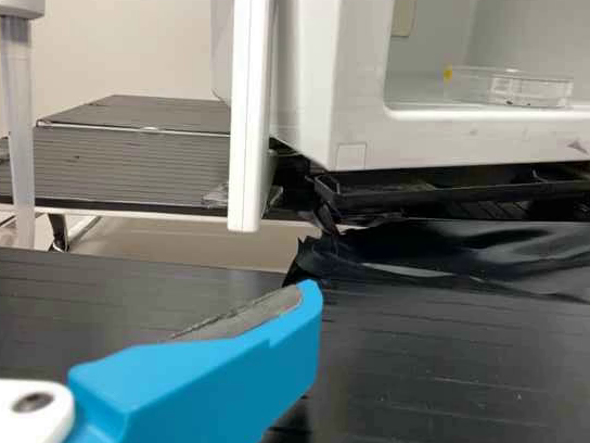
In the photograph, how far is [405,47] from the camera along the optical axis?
542 mm

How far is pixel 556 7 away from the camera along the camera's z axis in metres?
0.438

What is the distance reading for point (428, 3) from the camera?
20.72 inches

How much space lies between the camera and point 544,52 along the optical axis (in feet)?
1.484

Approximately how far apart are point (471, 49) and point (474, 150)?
0.986 feet

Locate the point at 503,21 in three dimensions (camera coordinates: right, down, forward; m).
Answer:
(0.214, -0.205, 0.497)

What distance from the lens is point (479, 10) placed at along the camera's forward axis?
0.527 metres

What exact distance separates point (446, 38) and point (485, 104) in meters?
0.253

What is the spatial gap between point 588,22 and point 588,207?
0.170 m

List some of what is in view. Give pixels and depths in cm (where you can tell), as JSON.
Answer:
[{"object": "white box", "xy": [334, 70]}, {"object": "petri dish", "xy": [508, 86], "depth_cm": 33.0}]

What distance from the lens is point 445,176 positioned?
1.040 ft

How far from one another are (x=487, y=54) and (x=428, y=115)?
29.8 cm

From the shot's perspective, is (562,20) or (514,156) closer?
(514,156)

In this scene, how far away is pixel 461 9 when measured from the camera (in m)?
0.531

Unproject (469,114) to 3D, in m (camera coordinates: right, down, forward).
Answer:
(0.102, -0.063, 0.285)

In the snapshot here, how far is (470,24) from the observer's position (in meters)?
0.538
